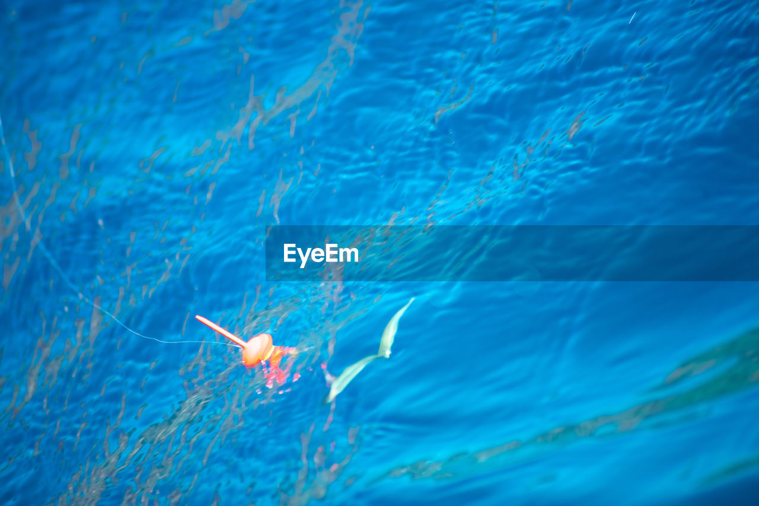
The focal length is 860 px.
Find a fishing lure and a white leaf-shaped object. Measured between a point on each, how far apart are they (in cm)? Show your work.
Fishing lure: at (252, 346), depth ≈ 122.3 cm
White leaf-shaped object: at (391, 331), depth ≈ 119.2 cm
Offset in the image plane ≈ 19.6 cm
Depth offset = 122.3 - 119.2 = 3.1 cm
Straight-line distance = sqrt(offset in the image plane^2 + depth offset^2) = sqrt(19.6^2 + 3.1^2) = 19.8 cm
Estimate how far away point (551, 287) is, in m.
1.194
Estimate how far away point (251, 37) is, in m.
1.375
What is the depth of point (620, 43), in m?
1.319
